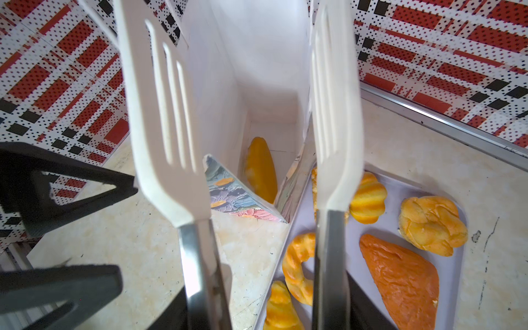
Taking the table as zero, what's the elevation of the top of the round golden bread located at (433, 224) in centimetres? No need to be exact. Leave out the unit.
5

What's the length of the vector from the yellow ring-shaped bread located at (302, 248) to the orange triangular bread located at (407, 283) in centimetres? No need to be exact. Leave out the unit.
15

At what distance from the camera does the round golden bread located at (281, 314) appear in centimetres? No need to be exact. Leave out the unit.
29

